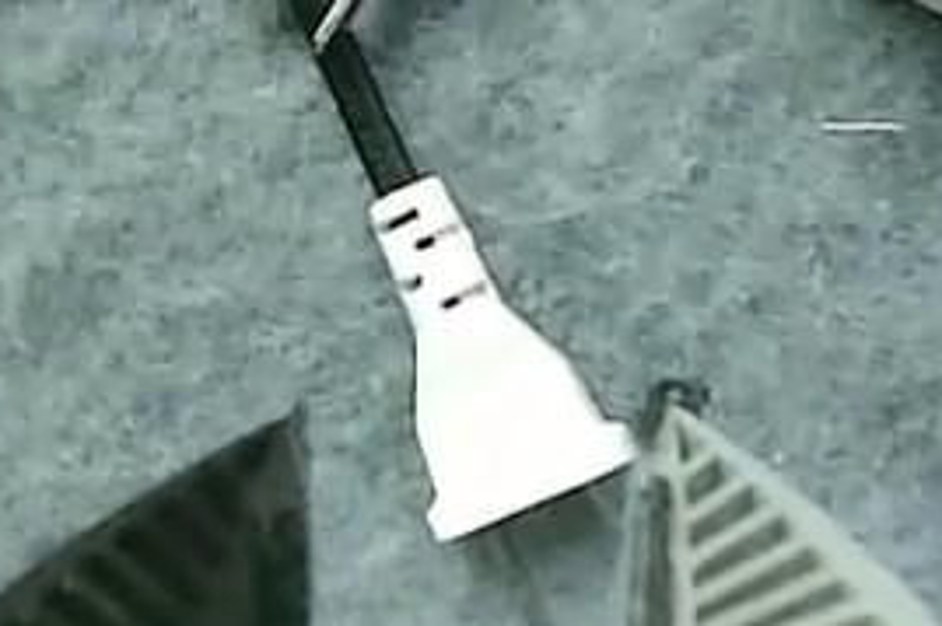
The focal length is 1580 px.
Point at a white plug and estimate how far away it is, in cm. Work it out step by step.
Location: (492, 393)
Endpoints: (408, 188), (540, 504)
Apparent span = √((540 − 408)² + (504 − 188)²) = 342 px
Actual span ≈ 3.8 cm
Distance = focal length × actual span ÷ apparent span = 1580 × 3.8 ÷ 342 = 17.6 cm
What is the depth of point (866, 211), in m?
0.175
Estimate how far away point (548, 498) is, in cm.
17.2
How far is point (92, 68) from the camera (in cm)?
19.2
